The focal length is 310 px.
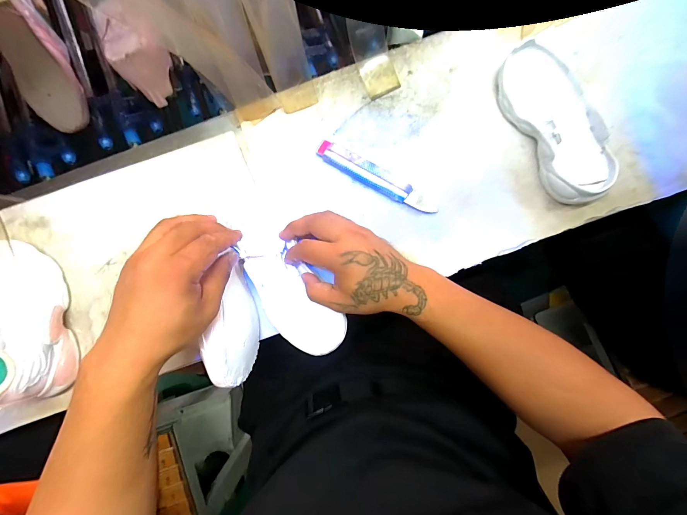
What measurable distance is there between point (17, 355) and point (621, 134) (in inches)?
29.40

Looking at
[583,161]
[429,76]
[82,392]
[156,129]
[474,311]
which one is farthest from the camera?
[156,129]

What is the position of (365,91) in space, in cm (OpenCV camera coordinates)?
(2.9, -21.3, 39.2)

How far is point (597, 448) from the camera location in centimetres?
24.3

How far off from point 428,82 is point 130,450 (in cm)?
49.8

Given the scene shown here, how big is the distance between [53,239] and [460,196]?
1.748 ft

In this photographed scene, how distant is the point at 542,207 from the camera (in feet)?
1.239

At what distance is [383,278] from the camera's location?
308 mm

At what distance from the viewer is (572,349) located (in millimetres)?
292

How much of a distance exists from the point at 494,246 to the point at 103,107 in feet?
1.924

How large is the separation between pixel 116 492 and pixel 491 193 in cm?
47.9

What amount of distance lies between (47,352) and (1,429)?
16.0 cm

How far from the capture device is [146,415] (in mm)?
269

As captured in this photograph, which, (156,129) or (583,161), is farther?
(156,129)

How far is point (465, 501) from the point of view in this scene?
0.829 feet

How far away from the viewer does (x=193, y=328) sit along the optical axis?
270mm

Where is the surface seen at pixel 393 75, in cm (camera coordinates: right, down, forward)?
(6.4, -23.2, 39.1)

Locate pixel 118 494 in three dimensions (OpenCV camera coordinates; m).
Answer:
(-0.185, 0.194, 0.250)

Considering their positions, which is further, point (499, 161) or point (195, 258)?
point (499, 161)

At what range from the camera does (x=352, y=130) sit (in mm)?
393

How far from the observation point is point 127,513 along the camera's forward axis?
25.8 cm

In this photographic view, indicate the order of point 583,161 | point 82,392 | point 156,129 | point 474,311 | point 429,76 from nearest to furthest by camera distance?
1. point 82,392
2. point 474,311
3. point 583,161
4. point 429,76
5. point 156,129

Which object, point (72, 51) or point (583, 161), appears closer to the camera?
point (583, 161)
